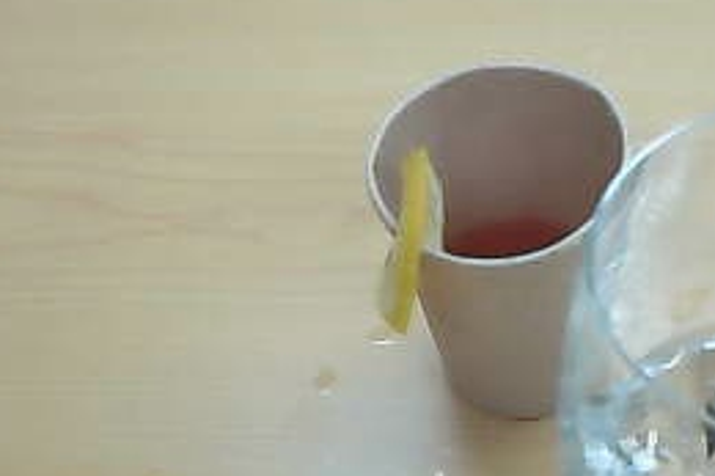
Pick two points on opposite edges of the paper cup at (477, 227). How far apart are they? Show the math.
True size ≈ 9.3 cm
Edges: (440, 361), (522, 67)
Size in pixels = √((522 − 440)² + (361 − 67)²) = 305 px
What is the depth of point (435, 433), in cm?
40.7
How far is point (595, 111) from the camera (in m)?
0.355
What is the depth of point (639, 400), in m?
0.194
